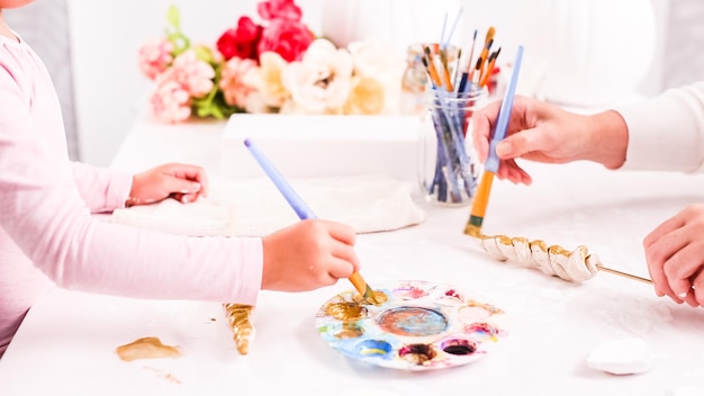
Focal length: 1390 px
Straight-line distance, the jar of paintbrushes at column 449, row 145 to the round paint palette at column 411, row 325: 0.38 metres.
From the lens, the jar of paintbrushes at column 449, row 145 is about 1.51 metres away.
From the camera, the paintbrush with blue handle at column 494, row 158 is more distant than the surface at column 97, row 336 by 0.26 metres.
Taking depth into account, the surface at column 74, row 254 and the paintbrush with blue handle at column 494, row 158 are 0.48 metres apart.
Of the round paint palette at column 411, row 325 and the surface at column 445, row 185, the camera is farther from the surface at column 445, row 185.
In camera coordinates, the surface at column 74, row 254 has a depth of 1.14 metres.
